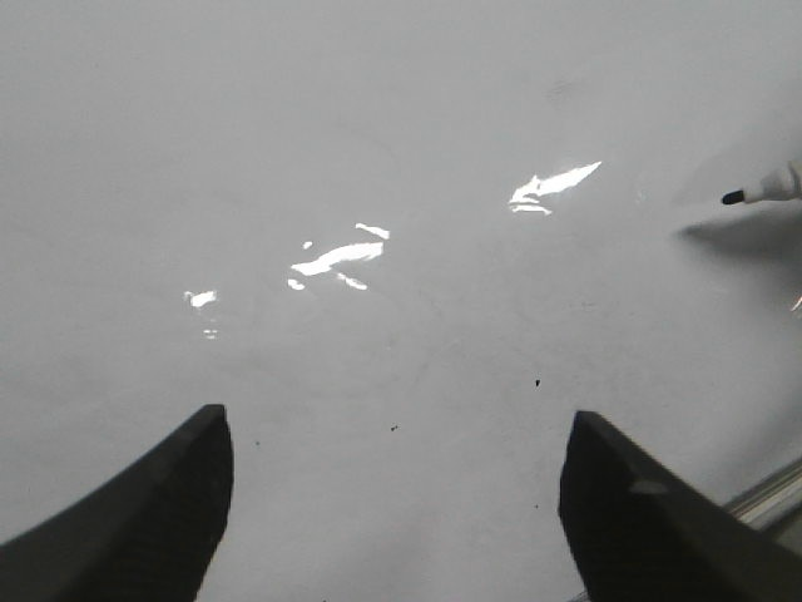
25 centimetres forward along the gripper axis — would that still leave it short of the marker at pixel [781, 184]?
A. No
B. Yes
A
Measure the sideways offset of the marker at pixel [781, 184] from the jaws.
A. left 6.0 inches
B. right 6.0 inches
B
